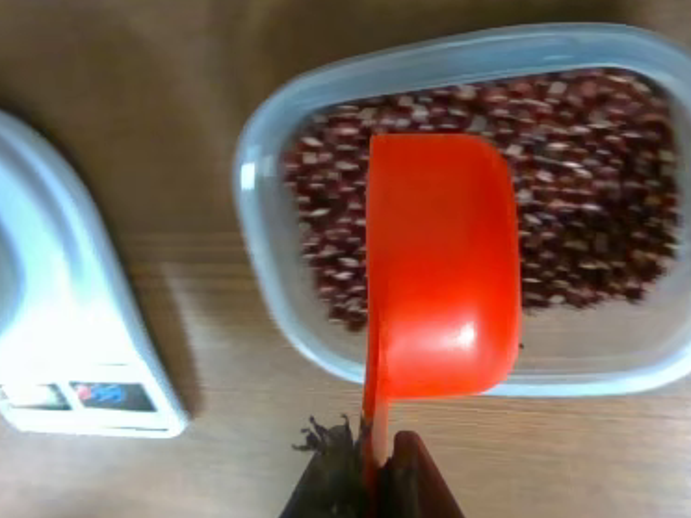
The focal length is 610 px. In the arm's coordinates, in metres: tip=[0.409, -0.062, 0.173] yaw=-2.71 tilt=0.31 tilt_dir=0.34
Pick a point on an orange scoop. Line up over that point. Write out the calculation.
Orange scoop: at (444, 247)
Spot straight below the gripper: (412, 390)
Gap right in the picture ~ 0.003 m
Gap up in the picture ~ 0.025 m
Picture right, in the arm's axes = (cos(yaw), sin(yaw)) = (cos(-2.71), sin(-2.71)) = (-0.908, -0.418)
Picture up, in the arm's axes = (-sin(yaw), cos(yaw)) = (0.418, -0.908)
Move = gap right * picture right + gap up * picture up = 0.003 * (-0.908, -0.418) + 0.025 * (0.418, -0.908) = (0.008, -0.024) m
Target = tip + move = (0.409, -0.062) + (0.008, -0.024) = (0.417, -0.086) m
Length of the move = sqrt(0.008**2 + (-0.024)**2) = 0.025 m
Lined up already (within 0.02 m)? 0.025 >= 0.02, so no
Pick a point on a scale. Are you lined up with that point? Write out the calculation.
Scale: at (67, 372)
Spot straight below the gripper: (412, 390)
Gap right in the picture ~ -0.262 m
Gap up in the picture ~ -0.156 m (measured parallel to the ground, though from here the point appears above the landing spot)
Picture right, in the arm's axes = (cos(yaw), sin(yaw)) = (cos(-2.71), sin(-2.71)) = (-0.908, -0.418)
Picture up, in the arm's axes = (-sin(yaw), cos(yaw)) = (0.418, -0.908)
Move = gap right * picture right + gap up * picture up = -0.262 * (-0.908, -0.418) + (-0.156) * (0.418, -0.908) = (0.173, 0.251) m
Target = tip + move = (0.409, -0.062) + (0.173, 0.251) = (0.582, 0.189) m
Length of the move = sqrt(0.173**2 + 0.251**2) = 0.305 m
Lined up (within 0.02 m)? 0.305 >= 0.02, so no
